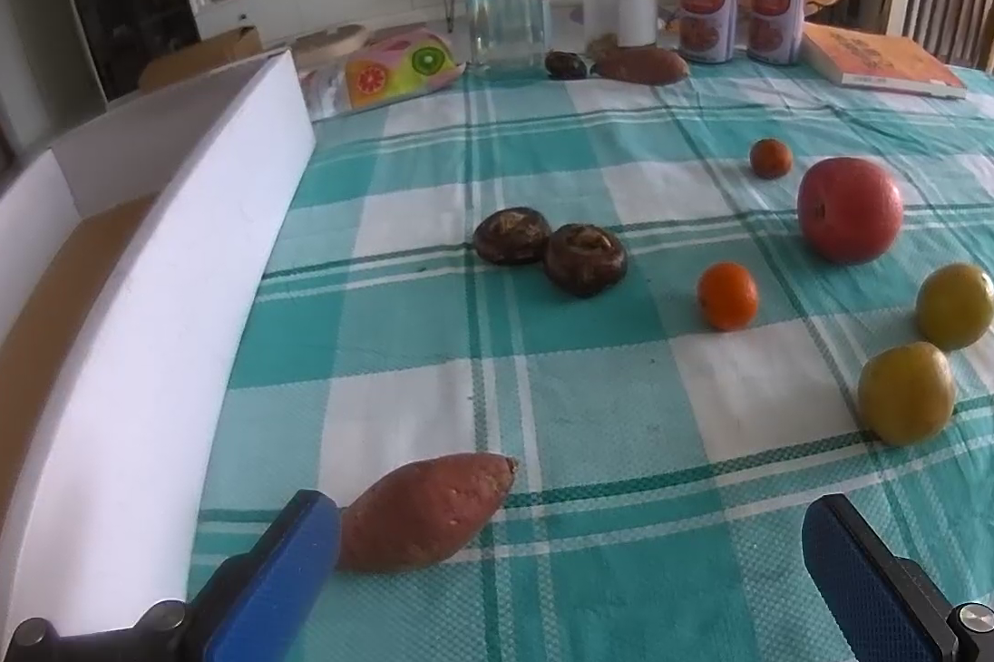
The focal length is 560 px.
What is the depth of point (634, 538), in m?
0.216
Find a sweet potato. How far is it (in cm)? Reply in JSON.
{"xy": [426, 510], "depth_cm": 19.1}
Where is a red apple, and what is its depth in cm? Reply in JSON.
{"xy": [850, 209], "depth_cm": 28.8}
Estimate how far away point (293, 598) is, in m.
0.086
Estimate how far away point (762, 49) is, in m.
0.561
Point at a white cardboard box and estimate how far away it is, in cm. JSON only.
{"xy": [122, 317], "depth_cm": 17.9}
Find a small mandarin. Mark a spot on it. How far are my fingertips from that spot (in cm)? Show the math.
Where the fingertips would meet: pixel (566, 482), depth ≈ 13.1 cm
Small mandarin: pixel (727, 296), depth ≈ 27.5 cm
Ahead = object depth - fingertip depth = 27.5 - 13.1 = 14.4 cm
Right of the fingertips ≈ 8.1 cm
Down from the fingertips ≈ -5.5 cm
Total distance = √(ahead² + right² + down²) = √(14.4² + 8.1² + (-5.5)²) = 17.4 cm
